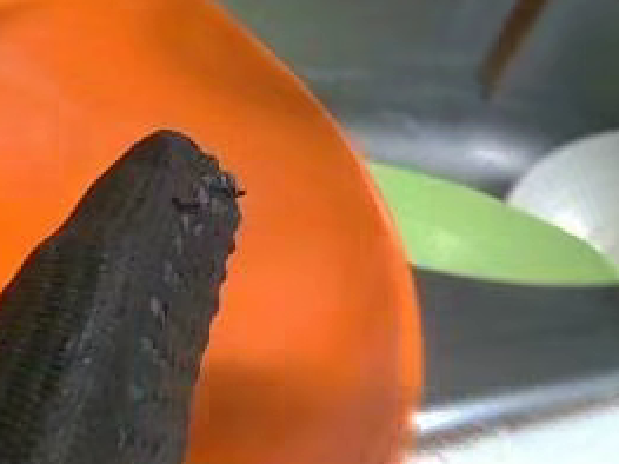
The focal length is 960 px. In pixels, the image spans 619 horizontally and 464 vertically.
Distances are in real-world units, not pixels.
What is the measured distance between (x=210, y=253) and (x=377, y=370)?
67 mm

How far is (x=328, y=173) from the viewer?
0.660 ft

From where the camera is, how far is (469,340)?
0.643 feet

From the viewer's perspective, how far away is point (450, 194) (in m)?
0.57

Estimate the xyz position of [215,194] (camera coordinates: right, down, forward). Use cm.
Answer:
(-0.9, -0.4, 9.5)

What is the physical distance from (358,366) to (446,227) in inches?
15.66

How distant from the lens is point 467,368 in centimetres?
18.7

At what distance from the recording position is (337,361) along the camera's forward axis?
0.518ft

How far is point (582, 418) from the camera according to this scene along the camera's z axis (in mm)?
188

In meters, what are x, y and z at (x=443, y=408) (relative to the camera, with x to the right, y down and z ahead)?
(0.025, 0.032, 0.176)

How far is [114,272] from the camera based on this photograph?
0.07 meters

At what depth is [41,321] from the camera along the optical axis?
0.07 m

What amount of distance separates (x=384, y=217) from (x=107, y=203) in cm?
10.8

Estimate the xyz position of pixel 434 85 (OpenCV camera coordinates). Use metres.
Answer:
(0.086, -0.100, 0.642)

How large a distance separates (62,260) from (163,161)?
0.064 feet

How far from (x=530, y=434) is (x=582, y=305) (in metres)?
0.05

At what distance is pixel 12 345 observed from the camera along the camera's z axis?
0.07 m
